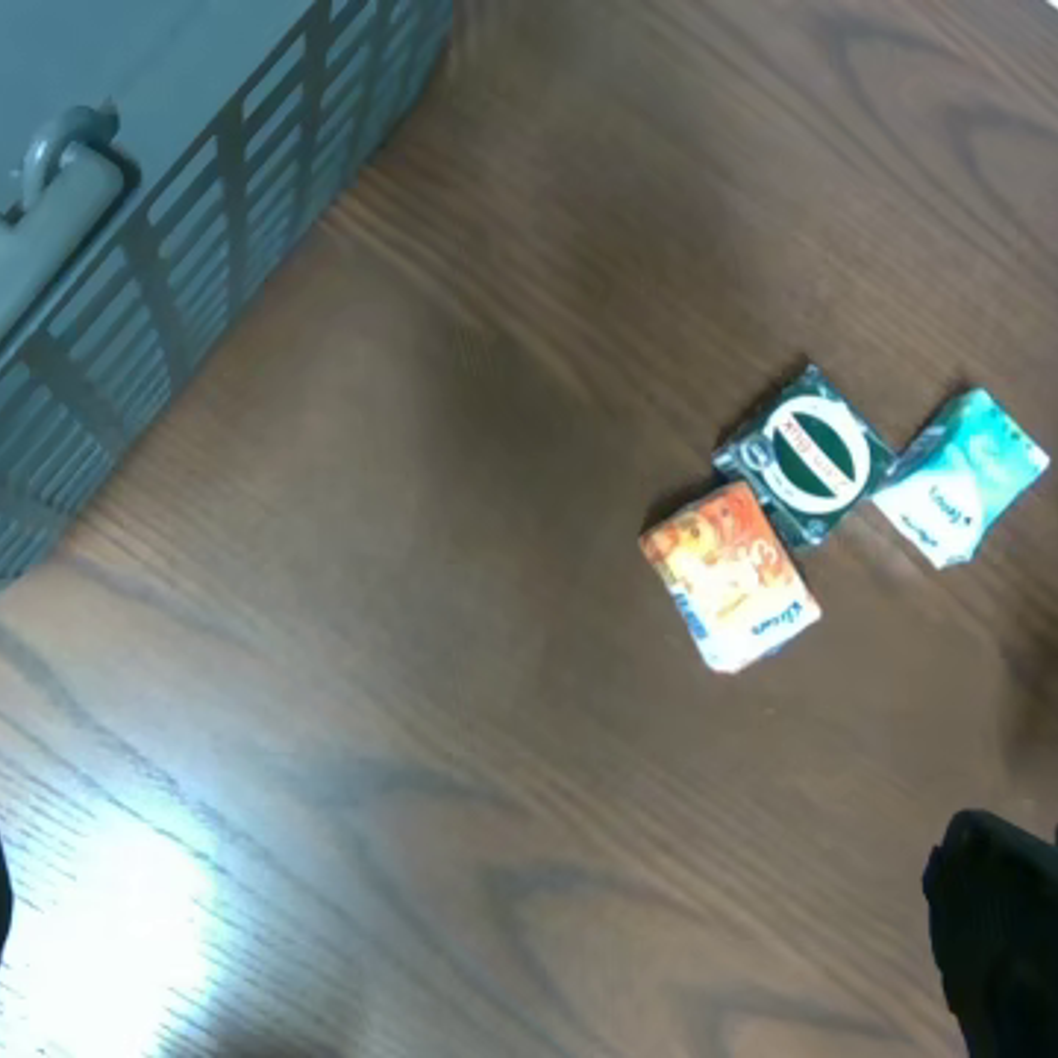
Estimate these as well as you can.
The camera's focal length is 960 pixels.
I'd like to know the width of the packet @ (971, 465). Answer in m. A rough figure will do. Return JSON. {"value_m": 0.05}
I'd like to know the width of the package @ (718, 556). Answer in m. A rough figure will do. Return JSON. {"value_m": 0.05}
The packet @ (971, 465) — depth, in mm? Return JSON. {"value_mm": 452}
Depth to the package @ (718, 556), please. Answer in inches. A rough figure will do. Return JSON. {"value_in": 17}
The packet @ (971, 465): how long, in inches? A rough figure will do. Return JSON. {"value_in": 3}
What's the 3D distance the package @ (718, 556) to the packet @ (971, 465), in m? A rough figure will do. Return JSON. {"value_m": 0.14}
